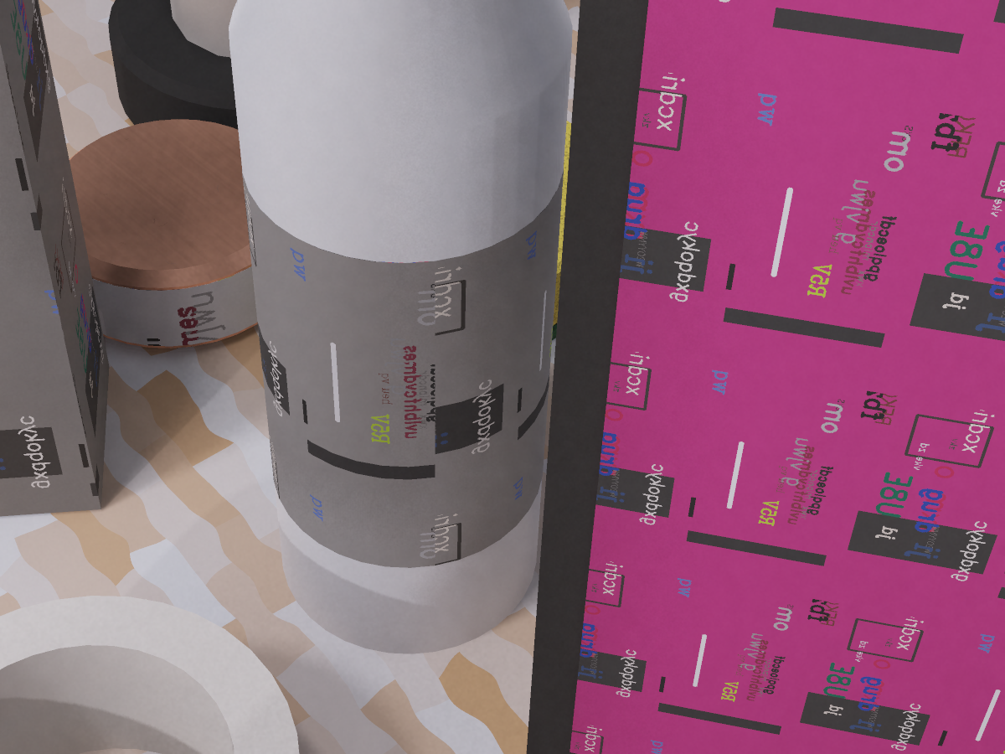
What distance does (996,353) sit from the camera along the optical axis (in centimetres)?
25.6

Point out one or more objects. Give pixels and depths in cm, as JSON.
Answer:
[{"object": "can", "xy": [167, 233], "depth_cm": 56.1}]

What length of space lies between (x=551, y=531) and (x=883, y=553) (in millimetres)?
58

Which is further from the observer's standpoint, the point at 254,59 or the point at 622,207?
the point at 254,59

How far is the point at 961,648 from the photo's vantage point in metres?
0.31

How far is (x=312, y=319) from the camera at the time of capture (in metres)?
0.41

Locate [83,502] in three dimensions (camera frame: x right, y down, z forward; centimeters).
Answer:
(-12.6, 3.8, 52.2)

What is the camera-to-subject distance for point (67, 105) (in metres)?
0.66

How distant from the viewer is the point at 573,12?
714mm

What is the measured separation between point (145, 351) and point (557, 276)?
0.453 feet

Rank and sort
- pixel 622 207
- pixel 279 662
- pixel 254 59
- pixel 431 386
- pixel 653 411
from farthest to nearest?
pixel 279 662 > pixel 431 386 > pixel 254 59 > pixel 653 411 > pixel 622 207

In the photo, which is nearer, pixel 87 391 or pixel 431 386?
pixel 431 386

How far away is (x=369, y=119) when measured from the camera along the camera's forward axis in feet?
1.17

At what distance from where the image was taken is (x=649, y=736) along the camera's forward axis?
34.6cm

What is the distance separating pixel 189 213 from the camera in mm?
568

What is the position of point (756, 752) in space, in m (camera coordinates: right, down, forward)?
(0.050, 0.074, 0.342)

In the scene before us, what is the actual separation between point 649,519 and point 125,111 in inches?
16.15

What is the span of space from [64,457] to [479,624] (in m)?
0.13
